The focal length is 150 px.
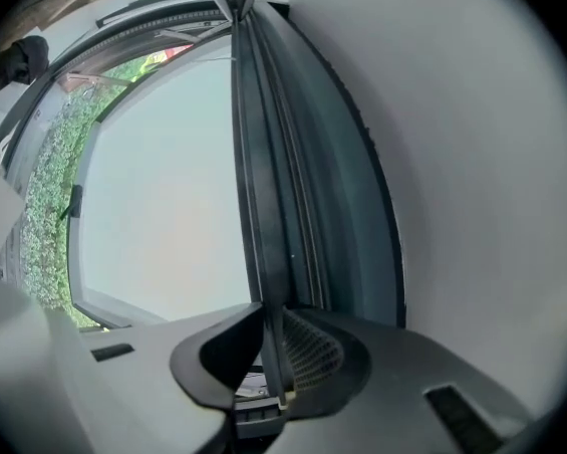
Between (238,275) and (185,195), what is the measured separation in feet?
0.544

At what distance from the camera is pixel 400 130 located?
0.133 m

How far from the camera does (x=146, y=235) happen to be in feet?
0.771

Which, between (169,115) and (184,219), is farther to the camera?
(169,115)

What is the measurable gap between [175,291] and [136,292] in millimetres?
119

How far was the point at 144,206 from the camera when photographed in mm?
245

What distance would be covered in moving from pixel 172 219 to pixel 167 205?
0.106 feet

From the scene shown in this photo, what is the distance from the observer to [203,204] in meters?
0.224

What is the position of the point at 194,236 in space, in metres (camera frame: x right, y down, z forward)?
(-0.146, 0.016, 0.225)

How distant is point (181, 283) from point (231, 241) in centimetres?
12.3

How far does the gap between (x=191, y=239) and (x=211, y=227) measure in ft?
0.152

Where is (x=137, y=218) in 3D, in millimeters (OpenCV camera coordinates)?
(-309, -19, 242)

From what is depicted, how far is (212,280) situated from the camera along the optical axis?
21.7 centimetres

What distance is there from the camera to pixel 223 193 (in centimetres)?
22.2

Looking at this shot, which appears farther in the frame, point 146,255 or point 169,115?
point 169,115

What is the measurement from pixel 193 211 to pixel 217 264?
97mm

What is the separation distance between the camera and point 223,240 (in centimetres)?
21.8

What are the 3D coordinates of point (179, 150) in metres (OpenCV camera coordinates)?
(-0.215, -0.162, 0.255)

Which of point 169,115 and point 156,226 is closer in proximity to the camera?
point 156,226

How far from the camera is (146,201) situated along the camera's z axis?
246 millimetres

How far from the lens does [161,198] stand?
9.48 inches
